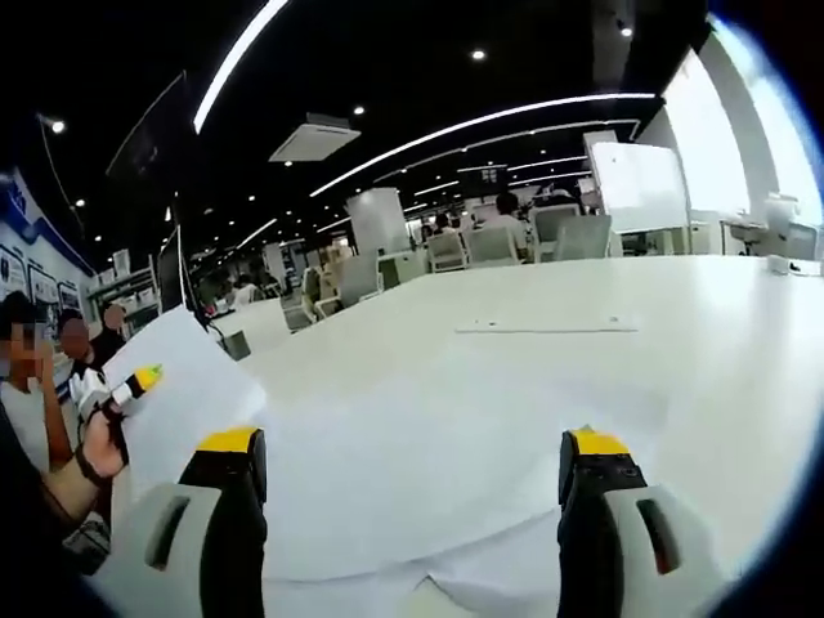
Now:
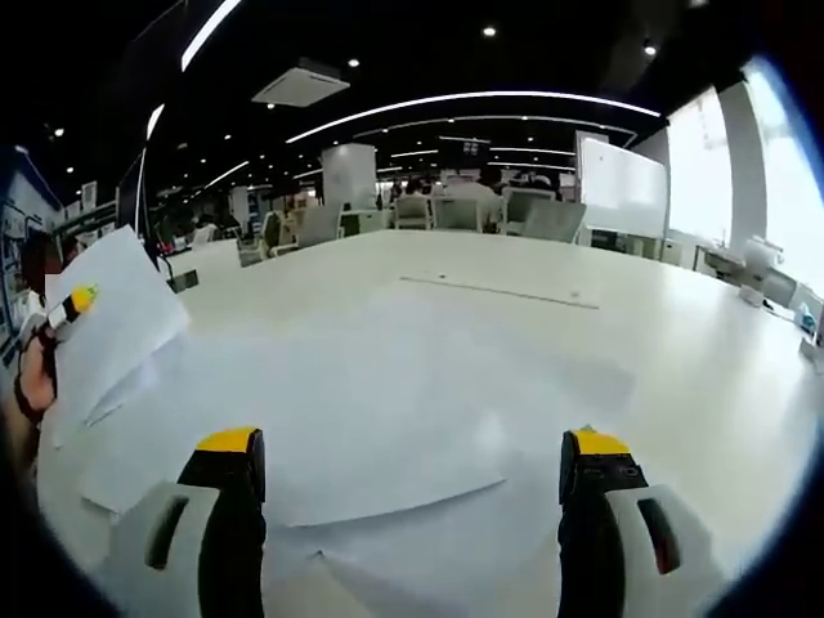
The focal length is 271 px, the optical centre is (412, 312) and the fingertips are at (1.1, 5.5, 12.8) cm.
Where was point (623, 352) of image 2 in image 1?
[665, 373]
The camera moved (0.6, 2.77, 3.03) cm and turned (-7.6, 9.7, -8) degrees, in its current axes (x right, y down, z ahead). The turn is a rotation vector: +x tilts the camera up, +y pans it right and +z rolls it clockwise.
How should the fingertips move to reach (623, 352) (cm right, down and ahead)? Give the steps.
In image 1: (665, 373)
Lens distortion: too large to triangulate
Estimated depth ≈ 19.7 cm
Right of the camera ≈ 20.0 cm
Down from the camera ≈ 3.8 cm
Offset = (right, down, depth) - fingertips = (20.0, 3.8, 19.7) - (1.1, 5.5, 12.8) = (18.9, -1.7, 6.9) cm
Between the fingers? no
